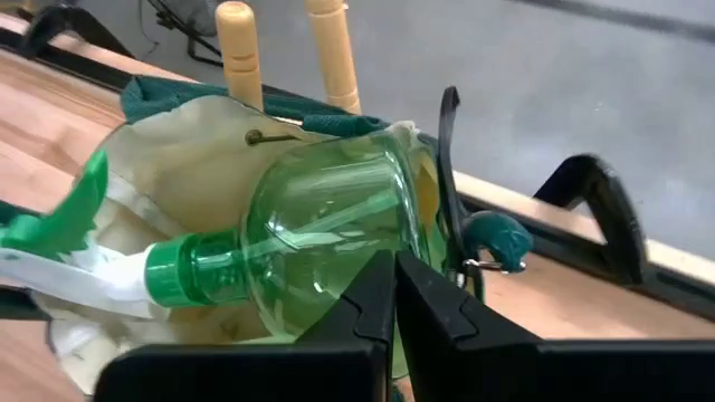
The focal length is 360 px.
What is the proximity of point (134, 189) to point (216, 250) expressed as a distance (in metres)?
0.070

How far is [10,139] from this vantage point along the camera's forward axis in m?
0.376

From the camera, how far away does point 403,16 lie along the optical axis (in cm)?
152.0

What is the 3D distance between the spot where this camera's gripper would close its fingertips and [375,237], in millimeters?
27

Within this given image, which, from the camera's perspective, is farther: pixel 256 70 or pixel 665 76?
pixel 665 76

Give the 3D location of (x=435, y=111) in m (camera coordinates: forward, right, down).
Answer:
(1.318, 0.256, -0.329)

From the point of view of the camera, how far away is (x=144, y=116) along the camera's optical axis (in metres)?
0.174

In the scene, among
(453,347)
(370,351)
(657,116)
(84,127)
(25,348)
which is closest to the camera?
(370,351)

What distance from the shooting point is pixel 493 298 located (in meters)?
0.265

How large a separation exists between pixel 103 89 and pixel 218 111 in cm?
30.3

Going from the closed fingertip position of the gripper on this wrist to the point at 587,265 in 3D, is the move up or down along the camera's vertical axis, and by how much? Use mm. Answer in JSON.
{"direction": "down", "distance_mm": 27}

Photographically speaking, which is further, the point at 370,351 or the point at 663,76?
the point at 663,76

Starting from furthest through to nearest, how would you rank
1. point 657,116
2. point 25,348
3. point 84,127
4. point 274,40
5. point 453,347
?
point 274,40 > point 657,116 > point 84,127 > point 25,348 > point 453,347

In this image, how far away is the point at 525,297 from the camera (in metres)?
0.263

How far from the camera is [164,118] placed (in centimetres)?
17.6

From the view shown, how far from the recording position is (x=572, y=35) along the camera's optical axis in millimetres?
1385

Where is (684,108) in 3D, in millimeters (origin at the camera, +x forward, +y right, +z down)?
(1214, 1082, -314)

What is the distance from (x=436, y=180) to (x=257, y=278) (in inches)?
3.29

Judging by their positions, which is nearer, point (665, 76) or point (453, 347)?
point (453, 347)

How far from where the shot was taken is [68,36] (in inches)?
16.02

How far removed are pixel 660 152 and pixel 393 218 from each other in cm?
140.8

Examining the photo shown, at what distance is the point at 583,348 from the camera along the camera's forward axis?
0.035 meters

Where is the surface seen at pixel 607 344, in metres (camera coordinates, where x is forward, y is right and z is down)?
(0.035, 0.024, 0.014)

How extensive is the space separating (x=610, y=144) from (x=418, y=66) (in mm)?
727

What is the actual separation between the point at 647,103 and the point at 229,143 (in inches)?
59.61

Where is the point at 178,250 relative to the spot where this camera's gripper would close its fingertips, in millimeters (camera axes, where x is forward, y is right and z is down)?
(36, -86, 1)

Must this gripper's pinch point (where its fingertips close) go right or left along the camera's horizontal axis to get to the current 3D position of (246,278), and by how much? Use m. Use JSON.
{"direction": "left", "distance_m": 0.058}
